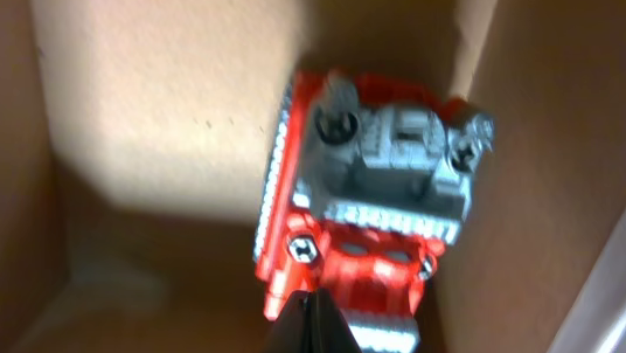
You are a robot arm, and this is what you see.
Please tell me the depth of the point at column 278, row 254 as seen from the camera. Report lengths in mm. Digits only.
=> 133
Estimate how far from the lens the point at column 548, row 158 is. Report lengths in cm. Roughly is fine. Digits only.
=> 11
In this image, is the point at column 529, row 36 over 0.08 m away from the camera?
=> yes
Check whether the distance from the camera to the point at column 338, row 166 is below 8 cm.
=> no
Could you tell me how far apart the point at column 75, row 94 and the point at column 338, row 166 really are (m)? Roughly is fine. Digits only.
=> 0.12
